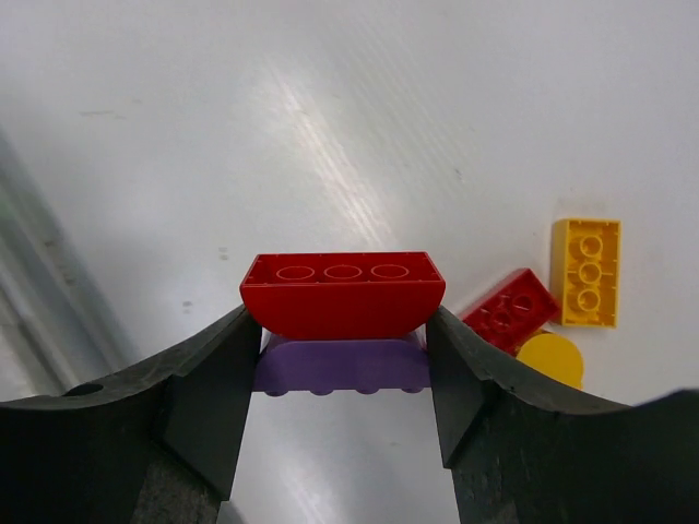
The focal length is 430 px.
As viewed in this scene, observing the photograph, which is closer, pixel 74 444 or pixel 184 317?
pixel 74 444

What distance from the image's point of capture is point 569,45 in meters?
0.272

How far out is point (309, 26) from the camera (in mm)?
278

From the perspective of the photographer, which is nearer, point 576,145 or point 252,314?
point 252,314

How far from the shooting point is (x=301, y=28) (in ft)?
0.912

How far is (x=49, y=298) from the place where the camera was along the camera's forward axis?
0.286 meters

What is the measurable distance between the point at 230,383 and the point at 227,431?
0.042ft

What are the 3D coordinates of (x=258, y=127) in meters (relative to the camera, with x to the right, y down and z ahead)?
(-0.066, -0.086, 0.278)

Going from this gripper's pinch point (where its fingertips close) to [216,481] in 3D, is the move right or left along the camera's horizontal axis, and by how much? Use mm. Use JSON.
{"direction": "left", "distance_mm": 30}

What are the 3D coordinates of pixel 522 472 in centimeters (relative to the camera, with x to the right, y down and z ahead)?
(2.4, 3.1, 6.3)

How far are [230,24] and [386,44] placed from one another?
10.3 cm

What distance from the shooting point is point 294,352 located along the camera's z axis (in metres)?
0.134

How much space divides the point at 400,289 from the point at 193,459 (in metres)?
0.069

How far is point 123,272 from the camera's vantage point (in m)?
0.280

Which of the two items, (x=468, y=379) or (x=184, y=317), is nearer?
(x=468, y=379)

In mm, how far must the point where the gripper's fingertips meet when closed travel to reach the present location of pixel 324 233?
132

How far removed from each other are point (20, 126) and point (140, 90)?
0.085m

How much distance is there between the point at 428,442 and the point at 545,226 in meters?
0.156

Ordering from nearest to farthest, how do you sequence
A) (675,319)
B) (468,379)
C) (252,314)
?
(468,379) → (252,314) → (675,319)

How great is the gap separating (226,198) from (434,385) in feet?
0.647

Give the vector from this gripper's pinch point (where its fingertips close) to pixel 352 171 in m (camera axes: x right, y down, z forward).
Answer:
(0.001, -0.075, 0.126)

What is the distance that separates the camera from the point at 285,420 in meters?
0.274

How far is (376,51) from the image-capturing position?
0.276 m

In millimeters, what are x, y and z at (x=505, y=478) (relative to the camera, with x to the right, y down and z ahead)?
(24, 36, 70)

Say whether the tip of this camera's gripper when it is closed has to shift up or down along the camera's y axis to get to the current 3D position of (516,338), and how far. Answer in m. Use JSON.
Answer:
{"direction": "down", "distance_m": 0.027}

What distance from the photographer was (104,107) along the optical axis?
11.10 inches

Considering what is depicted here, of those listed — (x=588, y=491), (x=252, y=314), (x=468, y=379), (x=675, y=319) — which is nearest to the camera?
(x=588, y=491)
